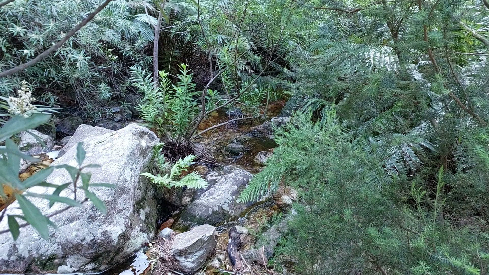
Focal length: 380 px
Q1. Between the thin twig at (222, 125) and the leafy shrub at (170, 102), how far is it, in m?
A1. About 0.792 m.

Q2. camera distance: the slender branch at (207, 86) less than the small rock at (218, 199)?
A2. nope

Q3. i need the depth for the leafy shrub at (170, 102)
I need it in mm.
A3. Maybe 3446 mm.

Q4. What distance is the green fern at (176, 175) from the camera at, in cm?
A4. Roughly 297.2 cm.

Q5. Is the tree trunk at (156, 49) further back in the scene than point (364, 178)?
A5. yep

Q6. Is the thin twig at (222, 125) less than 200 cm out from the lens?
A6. nope

